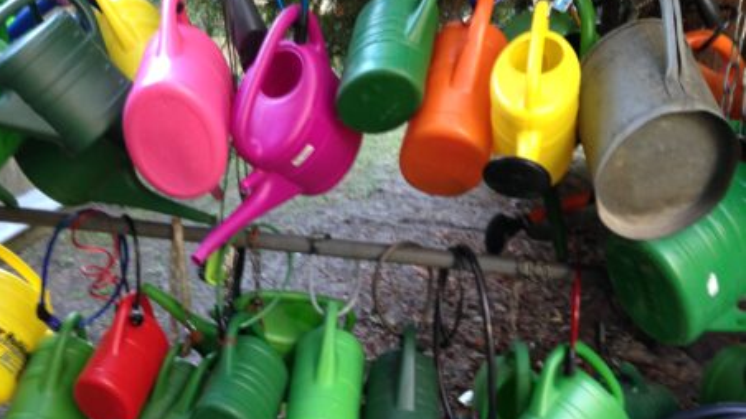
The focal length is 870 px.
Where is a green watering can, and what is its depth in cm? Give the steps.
Pixel: (96, 178)
Endpoints: (17, 154), (215, 218)
Size in the image = √((215 − 17)² + (218 − 154)²) = 208 px
Actual size ≈ 38.6 cm
Depth = focal length × actual size ÷ size in the image = 870 × 38.6 ÷ 208 = 161.5 cm
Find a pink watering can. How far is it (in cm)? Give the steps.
Pixel: (286, 127)
Endpoints: (200, 263), (312, 15)
Size in the image = √((312 − 200)² + (263 − 15)²) = 272 px
Actual size ≈ 46.1 cm
Depth = focal length × actual size ÷ size in the image = 870 × 46.1 ÷ 272 = 147.5 cm
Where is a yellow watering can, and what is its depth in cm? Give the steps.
Pixel: (533, 111)
Endpoints: (524, 197), (545, 0)
Size in the image = √((545 − 524)² + (197 − 0)²) = 198 px
Actual size ≈ 30.7 cm
Depth = focal length × actual size ÷ size in the image = 870 × 30.7 ÷ 198 = 134.9 cm
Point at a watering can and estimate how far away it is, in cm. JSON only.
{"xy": [652, 126], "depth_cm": 130.1}
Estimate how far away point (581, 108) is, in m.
1.417
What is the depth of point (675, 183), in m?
1.344
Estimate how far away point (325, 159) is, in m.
1.500
